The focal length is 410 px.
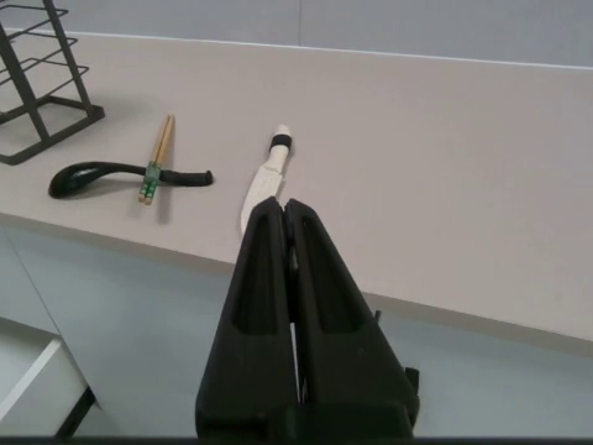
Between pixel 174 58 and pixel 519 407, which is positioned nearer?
pixel 519 407

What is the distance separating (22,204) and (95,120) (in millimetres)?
174

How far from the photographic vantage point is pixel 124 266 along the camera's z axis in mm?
389

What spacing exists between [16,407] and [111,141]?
1.252 ft

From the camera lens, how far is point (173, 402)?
0.60 m

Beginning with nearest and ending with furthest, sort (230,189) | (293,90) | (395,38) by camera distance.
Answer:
(230,189) < (293,90) < (395,38)

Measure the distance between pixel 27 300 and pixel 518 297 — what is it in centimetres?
55.2

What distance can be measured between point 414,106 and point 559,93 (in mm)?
246

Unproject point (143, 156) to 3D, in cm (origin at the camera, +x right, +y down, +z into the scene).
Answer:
(-17.0, -7.3, 43.1)

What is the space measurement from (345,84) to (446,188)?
287 mm

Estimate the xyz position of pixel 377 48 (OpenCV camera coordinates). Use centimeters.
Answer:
(15.5, -33.8, 80.0)

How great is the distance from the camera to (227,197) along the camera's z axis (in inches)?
15.05

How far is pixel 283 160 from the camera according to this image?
16.82 inches

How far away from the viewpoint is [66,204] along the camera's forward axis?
0.36 metres

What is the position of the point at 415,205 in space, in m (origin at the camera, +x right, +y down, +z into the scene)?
(0.110, -0.015, 0.391)

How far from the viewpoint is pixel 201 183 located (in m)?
0.39

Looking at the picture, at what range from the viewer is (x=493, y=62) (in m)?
0.75

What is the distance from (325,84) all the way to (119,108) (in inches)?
12.10

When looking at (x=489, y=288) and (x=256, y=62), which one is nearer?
(x=489, y=288)

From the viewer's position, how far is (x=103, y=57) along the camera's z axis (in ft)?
2.24

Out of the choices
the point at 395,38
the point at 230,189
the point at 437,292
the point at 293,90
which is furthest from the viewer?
the point at 395,38

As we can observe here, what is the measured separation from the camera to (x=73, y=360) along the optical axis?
599mm

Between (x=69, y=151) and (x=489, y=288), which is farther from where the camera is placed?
(x=69, y=151)
